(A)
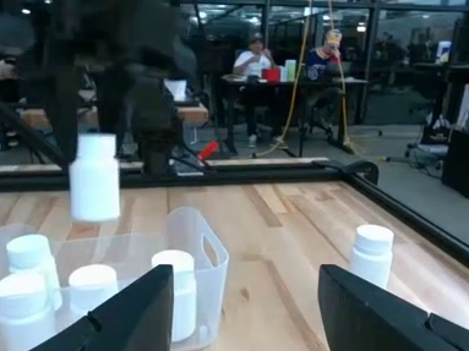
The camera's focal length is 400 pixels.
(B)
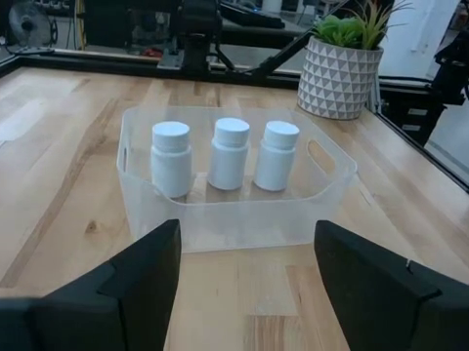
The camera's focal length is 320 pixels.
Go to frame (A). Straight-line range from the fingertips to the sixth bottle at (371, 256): 0.321 meters.
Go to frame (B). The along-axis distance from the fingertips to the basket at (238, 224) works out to 0.130 meters.
